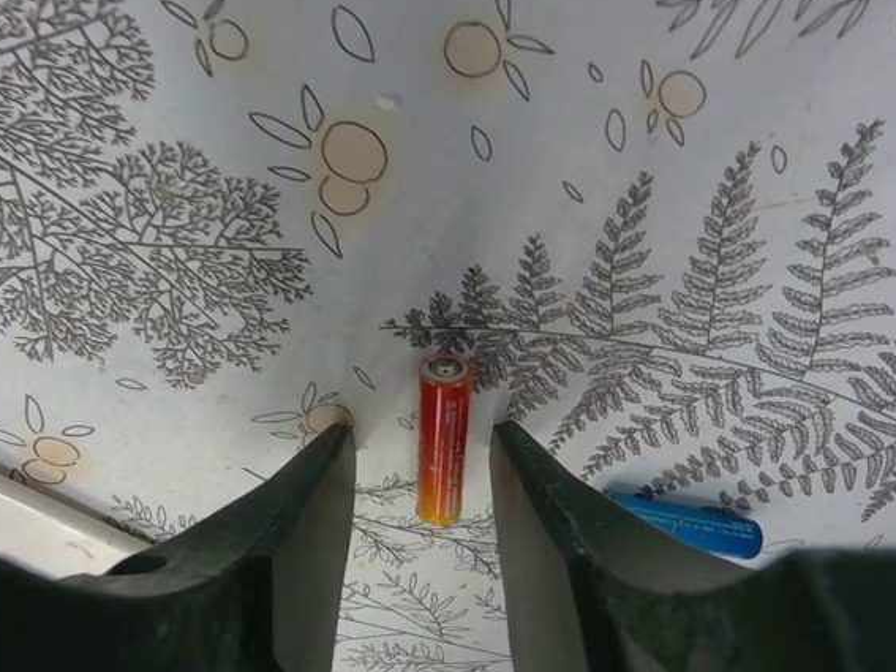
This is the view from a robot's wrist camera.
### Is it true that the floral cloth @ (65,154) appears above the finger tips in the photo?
yes

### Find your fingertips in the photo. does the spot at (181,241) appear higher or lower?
higher

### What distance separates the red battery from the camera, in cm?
14.4

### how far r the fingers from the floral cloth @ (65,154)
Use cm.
8.6

